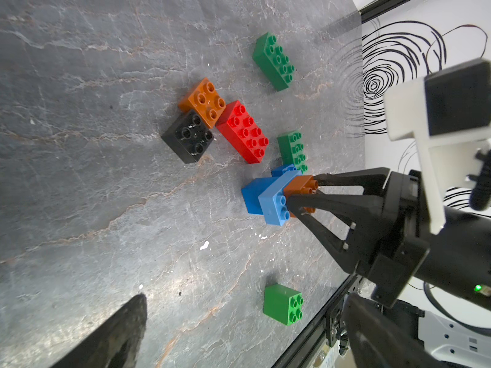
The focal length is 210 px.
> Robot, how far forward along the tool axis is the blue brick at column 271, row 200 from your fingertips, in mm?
114
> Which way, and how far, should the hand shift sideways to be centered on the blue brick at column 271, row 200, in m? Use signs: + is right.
0.027
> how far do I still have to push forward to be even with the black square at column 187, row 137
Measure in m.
0.109
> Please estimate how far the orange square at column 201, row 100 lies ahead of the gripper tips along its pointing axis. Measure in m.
0.135
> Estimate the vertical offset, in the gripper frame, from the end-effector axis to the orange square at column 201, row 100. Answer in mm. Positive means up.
69
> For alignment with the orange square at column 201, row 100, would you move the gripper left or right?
left
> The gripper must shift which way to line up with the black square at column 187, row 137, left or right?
left
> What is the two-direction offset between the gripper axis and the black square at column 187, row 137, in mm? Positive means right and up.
(-47, 44)
